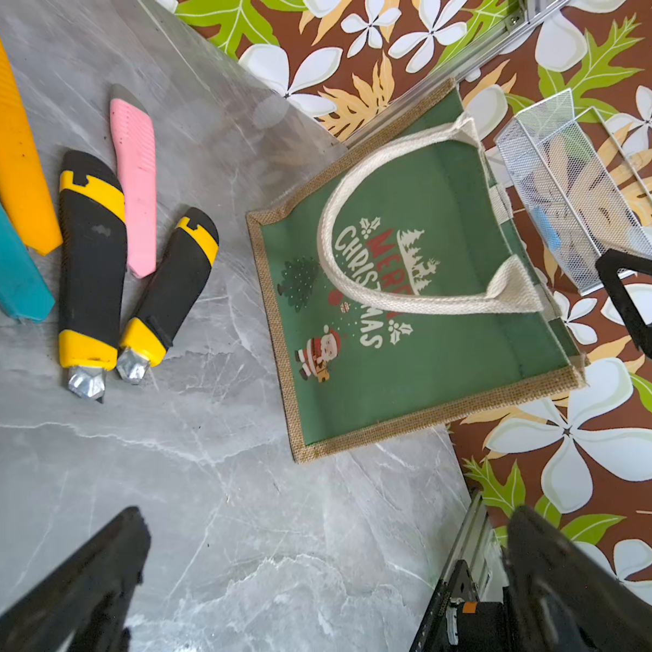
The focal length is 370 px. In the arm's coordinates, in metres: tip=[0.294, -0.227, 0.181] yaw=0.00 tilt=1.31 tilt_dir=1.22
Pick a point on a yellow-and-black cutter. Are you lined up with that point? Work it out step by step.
Yellow-and-black cutter: pixel (184, 268)
Going straight down, the gripper lands at: (50, 577)
Gap right in the picture ≈ 0.007 m
Gap up in the picture ≈ 0.192 m
Picture right, in the arm's axes = (cos(yaw), sin(yaw)) = (cos(0.00), sin(0.00)) = (1.000, 0.000)
Picture up, in the arm's axes = (-sin(yaw), cos(yaw)) = (0.000, 1.000)
Move = gap right × picture right + gap up × picture up = 0.007 × (1.000, 0.000) + 0.192 × (0.000, 1.000) = (0.007, 0.192) m
Target = tip + move = (0.294, -0.227) + (0.007, 0.192) = (0.301, -0.035) m
Distance to move = √(0.007² + 0.192²) = 0.192 m
Lined up (within 0.02 m)? 0.192 ≥ 0.02, so no
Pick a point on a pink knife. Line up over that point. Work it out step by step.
Pink knife: pixel (130, 120)
Going straight down, the gripper lands at: (50, 577)
Gap right in the picture ≈ -0.073 m, after correcting for the viewing angle (in raw pixels, the point is right of the landing spot)
Gap up in the picture ≈ 0.285 m
Picture right, in the arm's axes = (cos(yaw), sin(yaw)) = (cos(0.00), sin(0.00)) = (1.000, 0.000)
Picture up, in the arm's axes = (-sin(yaw), cos(yaw)) = (0.000, 1.000)
Move = gap right × picture right + gap up × picture up = -0.073 × (1.000, 0.000) + 0.285 × (0.000, 1.000) = (-0.073, 0.285) m
Target = tip + move = (0.294, -0.227) + (-0.073, 0.285) = (0.221, 0.058) m
Distance to move = √((-0.073)² + 0.285²) = 0.294 m
Lined up before the move (within 0.02 m)? 0.294 ≥ 0.02, so no
